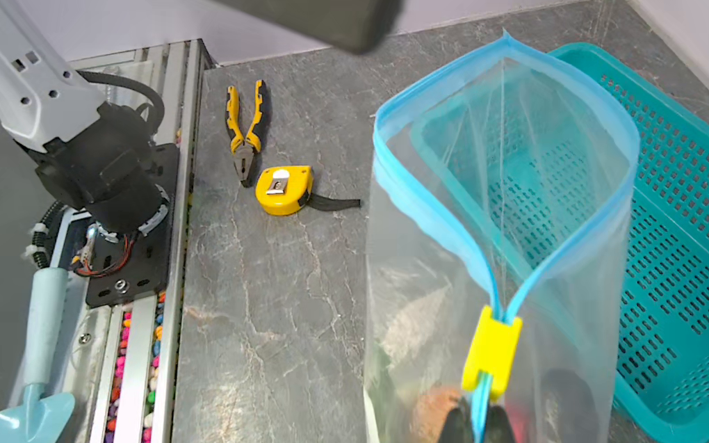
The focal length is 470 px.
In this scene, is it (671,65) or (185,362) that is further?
(671,65)

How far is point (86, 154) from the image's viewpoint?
1.559 feet

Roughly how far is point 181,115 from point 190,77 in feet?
0.252

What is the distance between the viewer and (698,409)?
0.941 feet

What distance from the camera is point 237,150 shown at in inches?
24.57

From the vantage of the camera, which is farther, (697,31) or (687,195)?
(697,31)

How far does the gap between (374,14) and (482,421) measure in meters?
0.069

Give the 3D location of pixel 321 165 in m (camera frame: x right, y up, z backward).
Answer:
(-0.034, 0.067, -0.604)

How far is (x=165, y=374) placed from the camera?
1.645 ft

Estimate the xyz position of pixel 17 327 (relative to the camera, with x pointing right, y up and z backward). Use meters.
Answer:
(-0.306, -0.088, -0.555)

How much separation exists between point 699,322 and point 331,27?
1.628 ft

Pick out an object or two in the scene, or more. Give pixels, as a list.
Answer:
- light-blue zipper [417, 201]

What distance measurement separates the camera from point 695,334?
0.396 meters

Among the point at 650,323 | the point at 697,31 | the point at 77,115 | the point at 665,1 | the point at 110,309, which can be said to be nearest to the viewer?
the point at 650,323

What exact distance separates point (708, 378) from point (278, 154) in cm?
51.5

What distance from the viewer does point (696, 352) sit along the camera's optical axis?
38.7 centimetres

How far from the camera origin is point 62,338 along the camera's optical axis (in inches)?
21.15

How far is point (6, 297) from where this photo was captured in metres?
0.577
